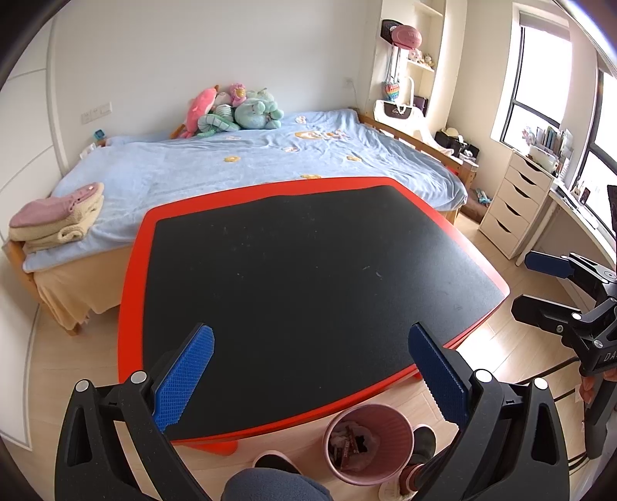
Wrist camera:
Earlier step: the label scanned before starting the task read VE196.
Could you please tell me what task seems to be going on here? Possibly clearing a table
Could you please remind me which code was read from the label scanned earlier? The label scanned earlier read VE196.
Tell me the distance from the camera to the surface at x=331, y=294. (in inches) 14.0 in
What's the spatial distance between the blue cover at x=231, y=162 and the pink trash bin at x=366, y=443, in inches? 42.7 in
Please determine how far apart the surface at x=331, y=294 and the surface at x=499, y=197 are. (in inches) 62.6 in
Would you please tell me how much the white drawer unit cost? I can't tell its price from a photo.
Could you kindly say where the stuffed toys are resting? The stuffed toys are on the bed.
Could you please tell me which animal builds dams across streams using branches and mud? Beavers build dams across streams using branches and mud.
